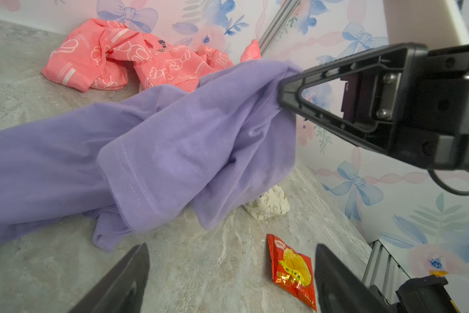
Measured sideways from the fingers, the position of the lavender-purple cloth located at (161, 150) is 1.7 inches left.
Projected onto the approach axis, the distance from the fingertips to the lavender-purple cloth comes to 2.2 inches.
To point right at the lavender-purple cloth, the image-frame shift for the gripper is up.
